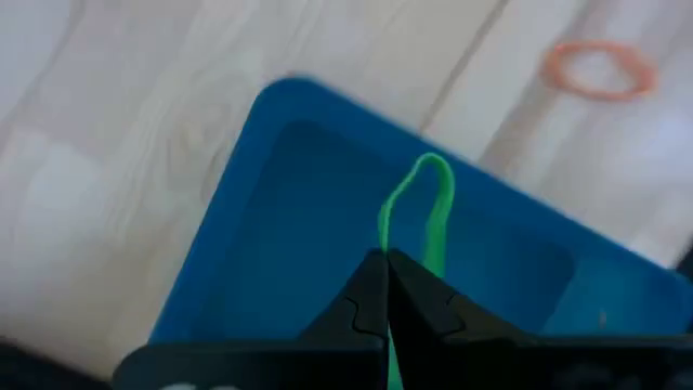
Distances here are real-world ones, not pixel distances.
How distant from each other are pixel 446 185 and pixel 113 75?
0.199 meters

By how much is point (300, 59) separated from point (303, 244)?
110mm

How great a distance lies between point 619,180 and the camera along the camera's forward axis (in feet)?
0.809

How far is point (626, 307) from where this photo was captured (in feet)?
0.706

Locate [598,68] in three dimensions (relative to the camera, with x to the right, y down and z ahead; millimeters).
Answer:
(165, -86, 229)

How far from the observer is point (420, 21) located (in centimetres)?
20.6

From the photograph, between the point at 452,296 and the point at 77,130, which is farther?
the point at 77,130

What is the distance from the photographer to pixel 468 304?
2.71 inches

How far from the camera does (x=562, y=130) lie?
23.3 cm

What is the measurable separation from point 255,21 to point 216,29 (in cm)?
2.2

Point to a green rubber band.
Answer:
(417, 211)

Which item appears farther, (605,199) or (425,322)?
(605,199)

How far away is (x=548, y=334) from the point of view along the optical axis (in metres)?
0.256

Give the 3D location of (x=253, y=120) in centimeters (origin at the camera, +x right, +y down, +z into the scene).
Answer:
(-4.1, -3.3, 15.0)

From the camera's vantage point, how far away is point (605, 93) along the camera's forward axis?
0.233 meters

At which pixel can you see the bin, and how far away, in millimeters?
[293,232], 216 millimeters

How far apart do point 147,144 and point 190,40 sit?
0.202ft

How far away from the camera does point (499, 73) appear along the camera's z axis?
8.63 inches

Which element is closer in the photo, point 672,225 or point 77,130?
point 77,130
